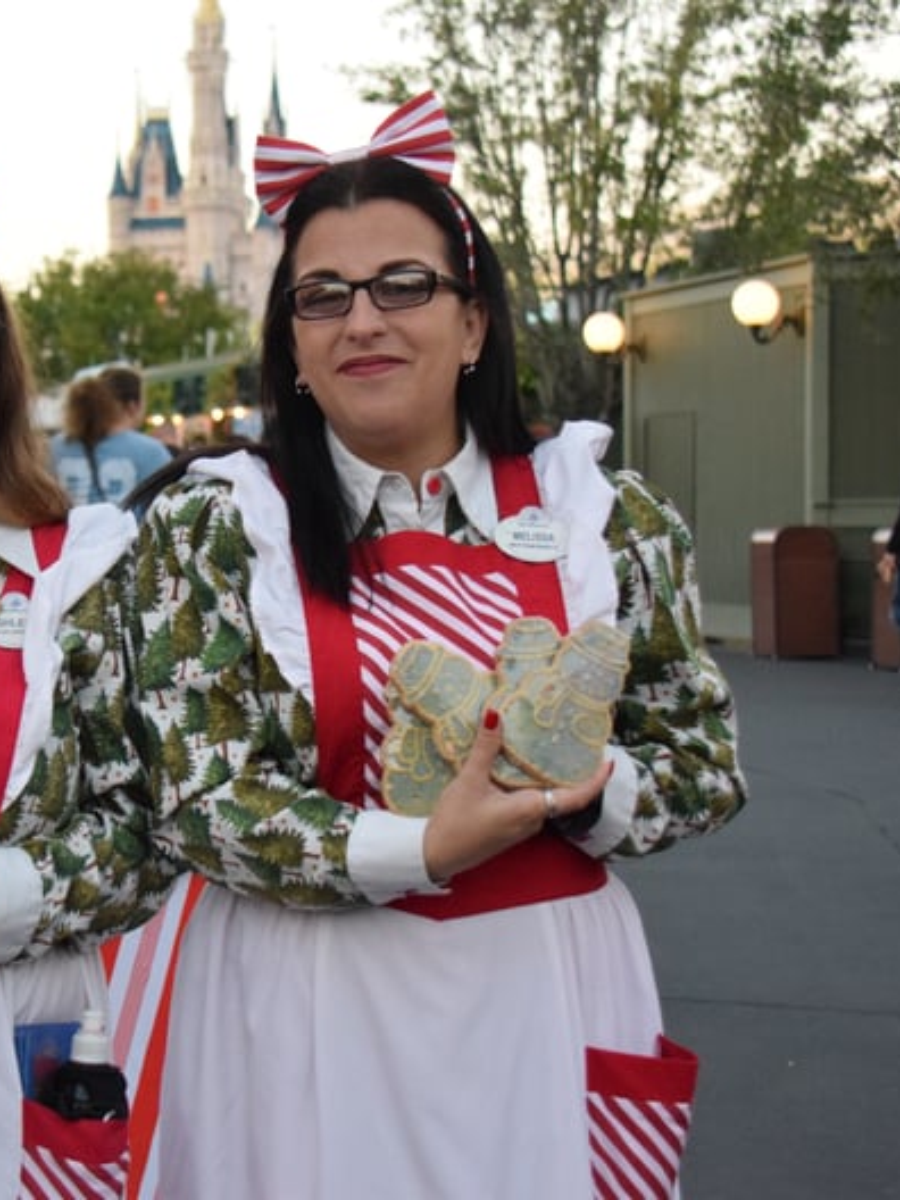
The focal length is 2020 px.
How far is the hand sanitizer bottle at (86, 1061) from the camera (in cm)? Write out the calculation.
Edge pixels: (91, 1008), (91, 1120)
Physical span ~ 13.8 cm
Span in pixels = 1120 - 1008 = 112 px
Depth = focal length * physical span / span in pixels = 2020 * 13.8 / 112 = 248.9 cm
